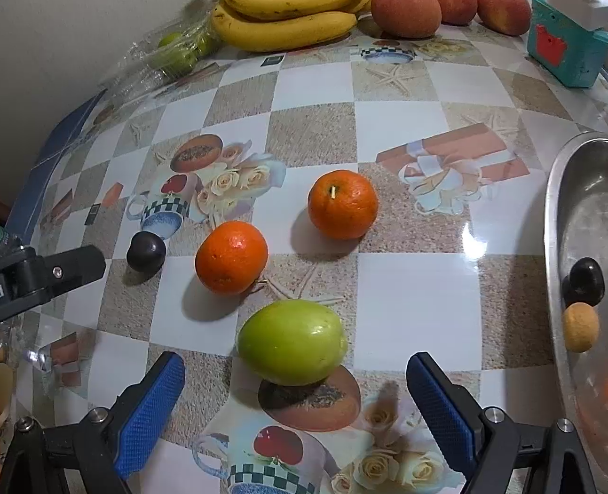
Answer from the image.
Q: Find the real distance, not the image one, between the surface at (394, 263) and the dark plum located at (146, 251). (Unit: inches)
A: I get 6 inches.
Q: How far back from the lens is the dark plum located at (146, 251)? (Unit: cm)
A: Depth: 17 centimeters.
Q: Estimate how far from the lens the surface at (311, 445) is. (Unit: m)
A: Somewhere near 0.12 meters.
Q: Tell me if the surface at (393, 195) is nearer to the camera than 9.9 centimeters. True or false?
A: False.
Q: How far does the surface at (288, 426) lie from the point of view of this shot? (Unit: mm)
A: Estimated at 126 millimeters.
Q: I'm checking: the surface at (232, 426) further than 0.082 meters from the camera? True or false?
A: True.
